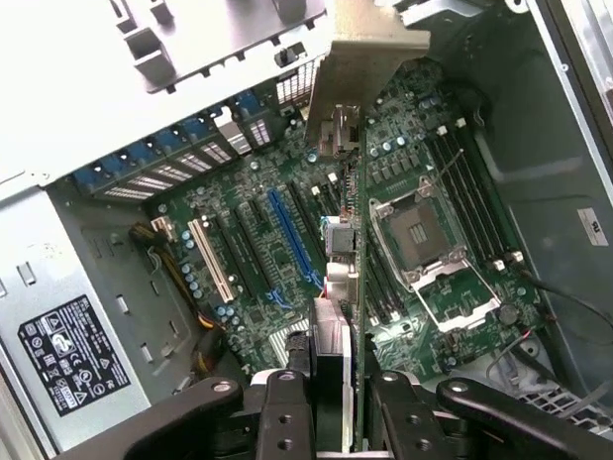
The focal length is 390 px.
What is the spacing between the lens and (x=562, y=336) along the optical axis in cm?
39.2

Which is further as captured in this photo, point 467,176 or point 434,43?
point 467,176

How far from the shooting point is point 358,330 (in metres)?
0.125

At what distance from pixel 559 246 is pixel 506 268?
65 millimetres

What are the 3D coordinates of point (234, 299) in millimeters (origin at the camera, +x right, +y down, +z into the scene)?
(-72, 69, 387)

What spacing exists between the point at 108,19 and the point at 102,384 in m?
0.359

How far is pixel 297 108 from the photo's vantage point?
0.370 metres

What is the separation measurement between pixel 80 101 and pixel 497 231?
0.447 metres

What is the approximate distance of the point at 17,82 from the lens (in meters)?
0.398

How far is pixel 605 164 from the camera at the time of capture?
0.245m

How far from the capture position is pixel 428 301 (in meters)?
0.395

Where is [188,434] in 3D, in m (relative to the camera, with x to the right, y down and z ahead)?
(-0.027, 0.048, 0.089)

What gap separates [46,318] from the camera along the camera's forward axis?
24.3 cm

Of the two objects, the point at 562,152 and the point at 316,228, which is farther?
the point at 316,228

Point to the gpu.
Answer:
(348, 279)

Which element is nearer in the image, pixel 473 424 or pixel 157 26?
pixel 473 424

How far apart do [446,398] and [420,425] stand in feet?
0.065

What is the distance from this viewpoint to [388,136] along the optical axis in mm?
390

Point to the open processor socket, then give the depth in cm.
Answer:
(428,240), 39.1 cm
